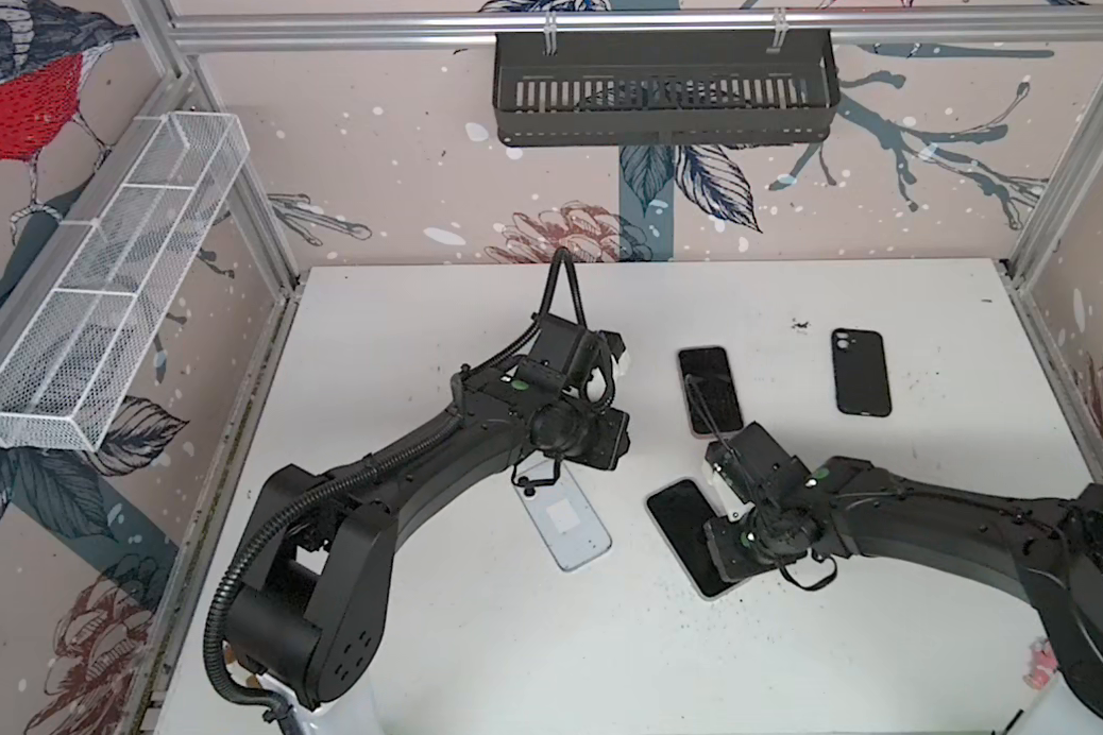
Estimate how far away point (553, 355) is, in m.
0.737
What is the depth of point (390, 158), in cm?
113.2
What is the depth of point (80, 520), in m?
0.817
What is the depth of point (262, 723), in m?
0.521
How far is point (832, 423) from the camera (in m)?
1.059
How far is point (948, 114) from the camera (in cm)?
106.9
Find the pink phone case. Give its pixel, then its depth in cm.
(713, 404), 107.8 cm
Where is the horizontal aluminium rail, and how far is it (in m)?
(734, 23), 0.986 m
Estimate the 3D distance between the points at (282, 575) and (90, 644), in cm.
50.4
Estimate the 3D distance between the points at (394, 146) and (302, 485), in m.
0.723
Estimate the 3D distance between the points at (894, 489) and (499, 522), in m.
0.506
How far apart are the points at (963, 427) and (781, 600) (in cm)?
36.6
